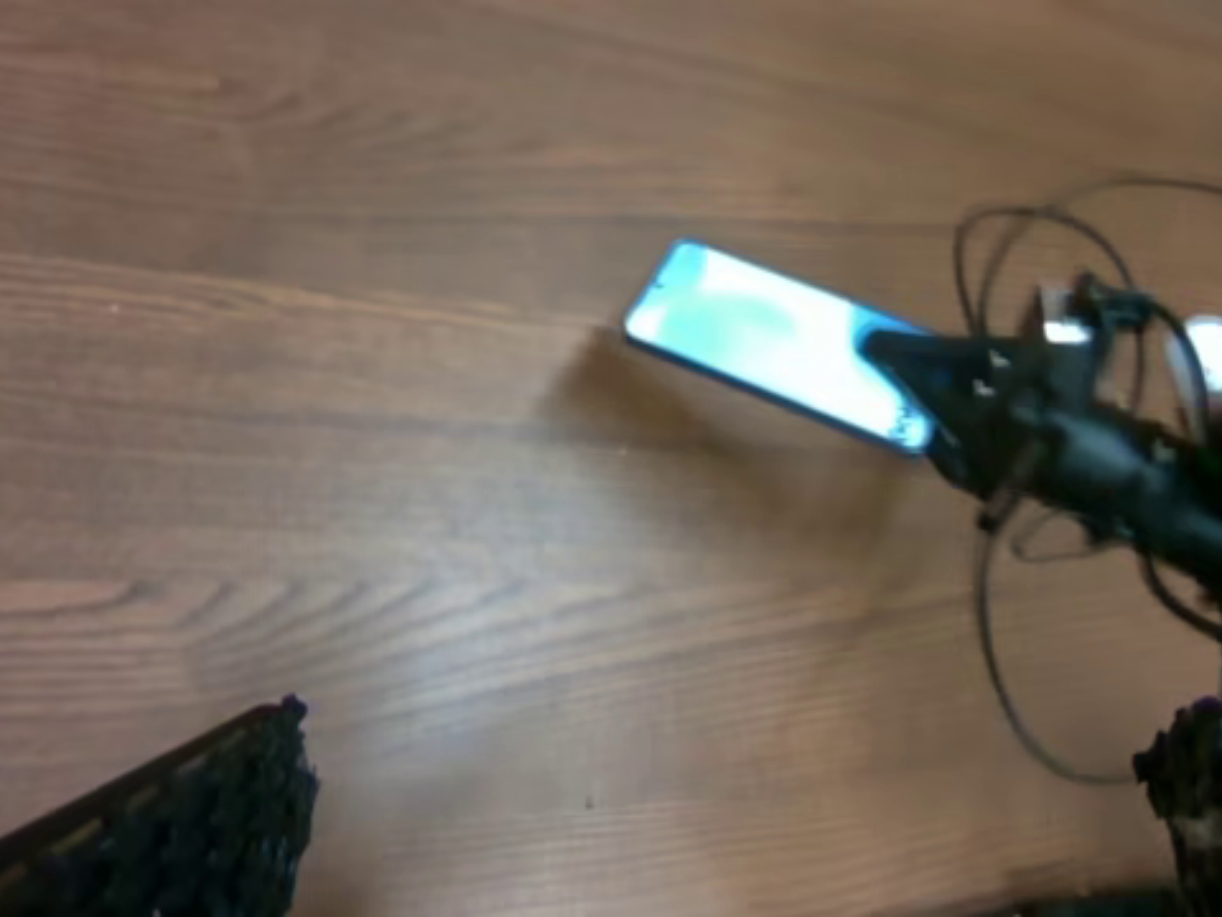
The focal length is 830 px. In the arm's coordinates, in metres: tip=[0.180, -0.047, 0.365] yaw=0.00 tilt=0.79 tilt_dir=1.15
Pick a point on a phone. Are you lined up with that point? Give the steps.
Phone: pixel (767, 332)
Where the gripper would land, going straight down: (431, 688)
Error right in the picture ≈ 0.136 m
Error up in the picture ≈ 0.176 m
Picture right, in the arm's axes = (cos(yaw), sin(yaw)) = (cos(0.00), sin(0.00)) = (1.000, 0.000)
Picture up, in the arm's axes = (-sin(yaw), cos(yaw)) = (0.000, 1.000)
Move = error right × picture right + error up × picture up = 0.136 × (1.000, 0.000) + 0.176 × (0.000, 1.000) = (0.136, 0.176) m
Goal = tip + move = (0.180, -0.047) + (0.136, 0.176) = (0.316, 0.129) m
Length of the move = √(0.136² + 0.176²) = 0.222 m
Lined up (within 0.02 m)? 0.222 ≥ 0.02, so no
